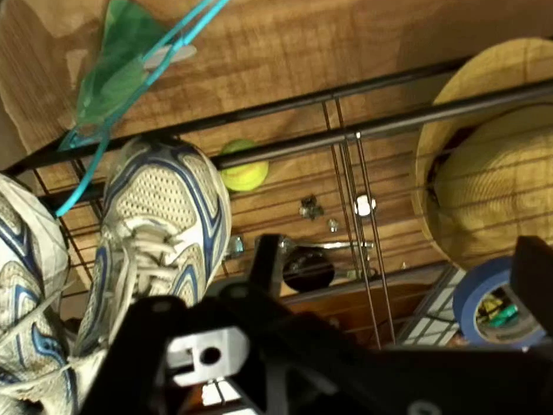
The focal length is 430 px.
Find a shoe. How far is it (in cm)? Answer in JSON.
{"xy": [167, 216], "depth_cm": 33.4}
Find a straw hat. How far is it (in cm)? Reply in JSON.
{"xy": [487, 201], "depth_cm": 50.0}
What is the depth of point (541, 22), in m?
0.646
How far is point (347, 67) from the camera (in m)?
0.655
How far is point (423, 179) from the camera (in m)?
0.556
